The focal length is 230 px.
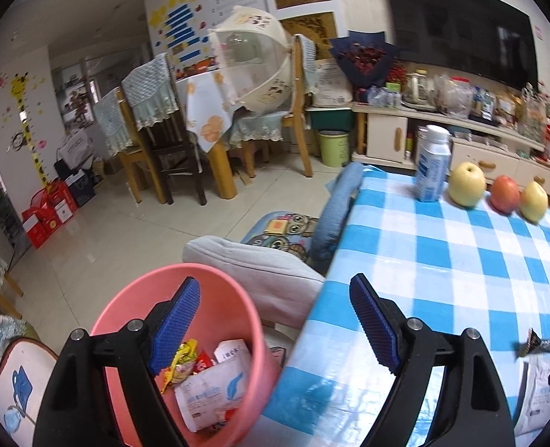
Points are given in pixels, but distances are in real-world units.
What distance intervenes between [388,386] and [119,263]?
1.344 meters

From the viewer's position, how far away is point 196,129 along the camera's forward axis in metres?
1.010

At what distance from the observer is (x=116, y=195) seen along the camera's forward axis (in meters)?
1.925

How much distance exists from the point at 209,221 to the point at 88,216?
1581 millimetres

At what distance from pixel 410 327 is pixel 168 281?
0.817 feet

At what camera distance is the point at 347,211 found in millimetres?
362

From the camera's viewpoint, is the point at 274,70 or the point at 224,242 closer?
the point at 224,242

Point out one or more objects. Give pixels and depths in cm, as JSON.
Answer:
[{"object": "yellow wrapper", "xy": [182, 357], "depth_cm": 26.0}, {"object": "pink bucket", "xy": [227, 311], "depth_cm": 24.3}, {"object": "white tissue pack", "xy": [212, 394], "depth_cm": 23.7}]

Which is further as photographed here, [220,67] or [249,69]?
[249,69]

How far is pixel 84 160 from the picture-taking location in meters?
2.023

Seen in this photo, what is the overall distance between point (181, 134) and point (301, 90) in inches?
28.29

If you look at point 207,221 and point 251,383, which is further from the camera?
point 207,221

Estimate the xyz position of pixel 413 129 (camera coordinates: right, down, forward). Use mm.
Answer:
(831, -553, 1075)

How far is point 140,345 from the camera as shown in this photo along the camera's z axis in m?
0.062

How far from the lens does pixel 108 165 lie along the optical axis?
2530 millimetres

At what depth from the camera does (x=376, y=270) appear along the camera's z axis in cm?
25.4

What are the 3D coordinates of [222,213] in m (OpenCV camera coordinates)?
(-0.303, -0.055, 1.268)

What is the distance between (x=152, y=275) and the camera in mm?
235
